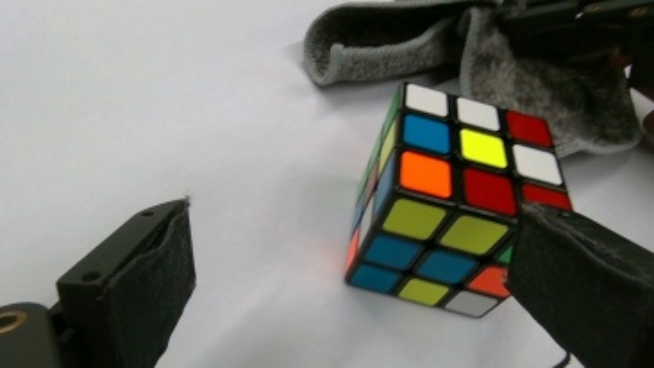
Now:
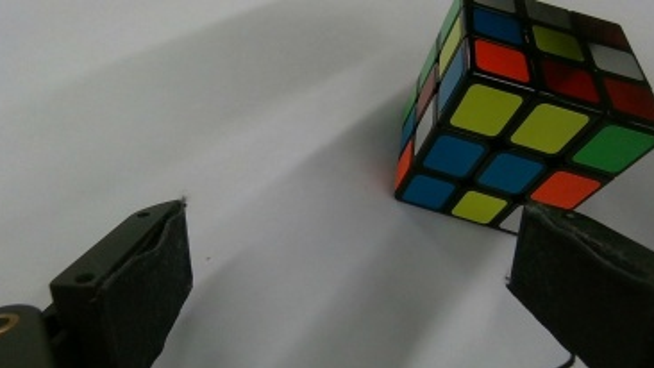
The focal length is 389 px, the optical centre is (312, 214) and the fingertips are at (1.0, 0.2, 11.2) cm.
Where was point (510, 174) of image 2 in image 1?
[446, 268]
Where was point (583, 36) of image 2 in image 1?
[509, 138]
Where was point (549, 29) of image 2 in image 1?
[477, 132]
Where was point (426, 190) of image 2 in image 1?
[372, 277]
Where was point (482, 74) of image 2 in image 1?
[407, 191]
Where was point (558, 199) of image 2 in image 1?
[492, 289]
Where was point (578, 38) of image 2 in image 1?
[503, 140]
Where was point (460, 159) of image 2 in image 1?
[398, 255]
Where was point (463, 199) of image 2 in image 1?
[408, 285]
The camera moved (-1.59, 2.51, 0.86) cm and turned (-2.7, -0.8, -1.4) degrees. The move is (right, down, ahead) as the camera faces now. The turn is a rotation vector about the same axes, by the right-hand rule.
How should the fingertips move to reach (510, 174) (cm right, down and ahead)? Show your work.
Match in image 1: (446, 268)
Lens distortion: small
Without the rotation = (446, 268) rotated by (2.7, 0.8, 1.4) degrees = (450, 253)
Parallax in y = 253 - 174 = 79 px
Pixels from centre = 253 - 214 = 39 px
Depth = (focal length × move down - pixels from centre × move ahead) / parallax = (389 × 2.51 - 39 × 0.86) / 79 = (976.39 - 33.54) / 79 = 942.85 / 79 = 11.9 cm
Right of the camera = (x - centre x) × depth / focal length = (510 - 312) × 11.9 / 389 = 6.1 cm
Down from the camera = (y - centre y) × depth / focal length = (174 - 214) × 11.9 / 389 = -1.2 cm
From the fingertips = (right, down, depth) - fingertips = (6.1, -1.2, 11.9) - (1.0, 0.2, 11.2) = (5.1, -1.4, 0.7) cm
Would the fingertips close on that exact spot? no
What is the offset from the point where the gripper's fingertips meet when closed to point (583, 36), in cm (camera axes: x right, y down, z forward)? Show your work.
Match in image 1: (509, 138)
Lens distortion: small
Without the rotation = (509, 138) rotated by (2.7, 0.8, 1.4) degrees = (520, 123)
Parallax in y = 123 - 36 = 87 px
Pixels from centre = 123 - 214 = -91 px
Depth = (focal length × move down - pixels from centre × move ahead) / parallax = (389 × 2.51 - (-91) × 0.86) / 87 = (976.39 - (-78.26)) / 87 = 1054.65 / 87 = 12.1 cm
Right of the camera = (x - centre x) × depth / focal length = (583 - 312) × 12.1 / 389 = 8.4 cm
Down from the camera = (y - centre y) × depth / focal length = (36 - 214) × 12.1 / 389 = -5.5 cm
From the fingertips = (right, down, depth) - fingertips = (8.4, -5.5, 12.1) - (1.0, 0.2, 11.2) = (7.4, -5.7, 0.9) cm
Would the fingertips close on that exact spot? no
